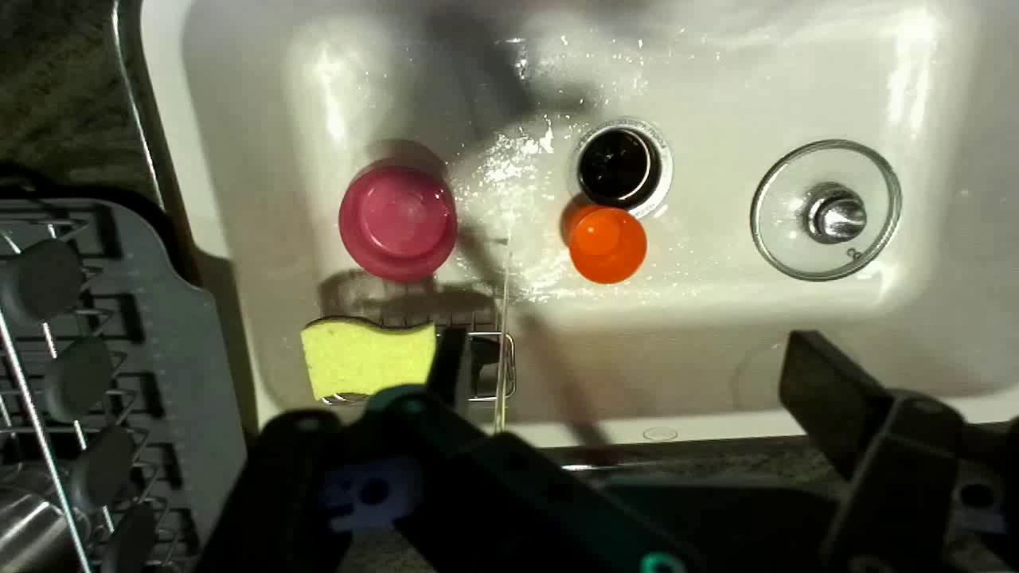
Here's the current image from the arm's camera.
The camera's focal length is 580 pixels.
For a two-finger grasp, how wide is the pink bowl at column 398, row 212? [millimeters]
approx. 120 mm
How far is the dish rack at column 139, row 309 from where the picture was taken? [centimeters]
approx. 40.8 cm
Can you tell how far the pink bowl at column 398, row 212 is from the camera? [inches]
approx. 24.0 in
